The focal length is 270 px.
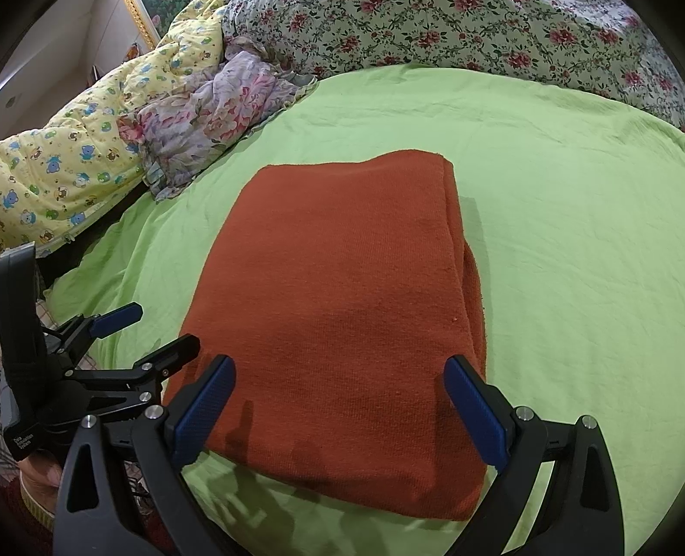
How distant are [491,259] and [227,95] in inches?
21.51

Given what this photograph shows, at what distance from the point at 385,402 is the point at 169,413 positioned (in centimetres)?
9.6

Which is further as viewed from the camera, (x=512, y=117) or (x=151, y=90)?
(x=151, y=90)

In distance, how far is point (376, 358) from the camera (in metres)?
0.131

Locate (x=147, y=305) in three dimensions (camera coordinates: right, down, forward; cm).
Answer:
(-24.5, 3.4, 27.1)

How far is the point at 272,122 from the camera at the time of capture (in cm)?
45.0

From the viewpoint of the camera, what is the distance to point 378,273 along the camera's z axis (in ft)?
0.501

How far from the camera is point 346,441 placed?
115 mm

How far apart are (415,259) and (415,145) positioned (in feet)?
0.703

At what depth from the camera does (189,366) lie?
0.158m

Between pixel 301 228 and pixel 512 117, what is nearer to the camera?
pixel 301 228

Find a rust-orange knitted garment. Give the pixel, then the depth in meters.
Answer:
(342, 326), 0.143 meters

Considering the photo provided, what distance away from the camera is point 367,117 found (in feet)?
1.181

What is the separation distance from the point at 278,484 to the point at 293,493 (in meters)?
0.012

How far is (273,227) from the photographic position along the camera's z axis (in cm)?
20.5

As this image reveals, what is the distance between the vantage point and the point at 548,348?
13.6 cm

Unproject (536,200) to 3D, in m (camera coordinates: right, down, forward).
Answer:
(0.186, -0.075, 0.199)

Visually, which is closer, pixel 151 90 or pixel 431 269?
pixel 431 269
